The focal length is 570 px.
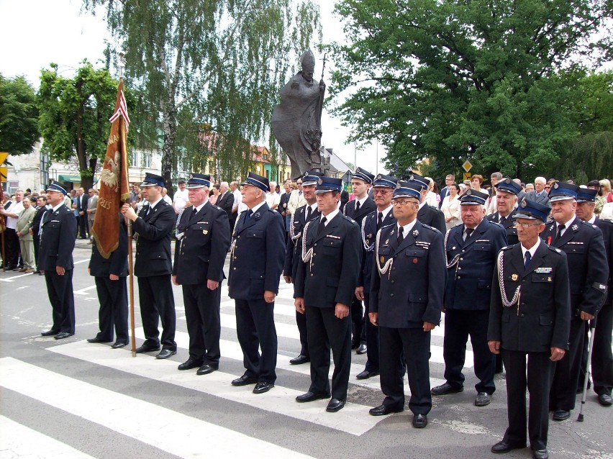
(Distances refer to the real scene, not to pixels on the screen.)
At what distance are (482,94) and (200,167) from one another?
15.1m

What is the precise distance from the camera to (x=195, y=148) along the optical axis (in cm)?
2852

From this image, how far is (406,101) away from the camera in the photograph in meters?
31.7

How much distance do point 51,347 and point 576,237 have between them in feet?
21.9

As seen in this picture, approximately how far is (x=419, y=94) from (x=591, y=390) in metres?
27.1

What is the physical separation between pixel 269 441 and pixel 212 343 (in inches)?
85.8

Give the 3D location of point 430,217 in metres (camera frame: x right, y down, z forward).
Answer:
(1.53, -0.15, 6.98)

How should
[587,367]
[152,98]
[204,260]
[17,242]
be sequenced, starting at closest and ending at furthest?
[587,367], [204,260], [17,242], [152,98]

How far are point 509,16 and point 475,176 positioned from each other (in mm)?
20621

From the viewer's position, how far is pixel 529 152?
28484 millimetres

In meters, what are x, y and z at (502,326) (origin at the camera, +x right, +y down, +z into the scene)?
(1.59, 0.79, 4.59)

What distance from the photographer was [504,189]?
22.1ft

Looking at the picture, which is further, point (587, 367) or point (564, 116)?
point (564, 116)

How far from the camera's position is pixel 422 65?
3173 cm

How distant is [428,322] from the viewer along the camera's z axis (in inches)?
195

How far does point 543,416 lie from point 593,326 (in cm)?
154

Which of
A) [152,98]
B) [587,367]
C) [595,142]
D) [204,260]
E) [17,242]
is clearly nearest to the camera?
[587,367]

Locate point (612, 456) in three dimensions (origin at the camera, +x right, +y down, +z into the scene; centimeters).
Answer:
(240, 178, 443)

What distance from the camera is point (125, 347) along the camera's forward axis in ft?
25.3

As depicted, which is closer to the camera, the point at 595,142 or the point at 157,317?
the point at 157,317

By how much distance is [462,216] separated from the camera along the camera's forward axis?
599 centimetres

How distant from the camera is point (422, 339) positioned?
16.7 feet

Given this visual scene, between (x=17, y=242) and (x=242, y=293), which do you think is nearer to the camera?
(x=242, y=293)
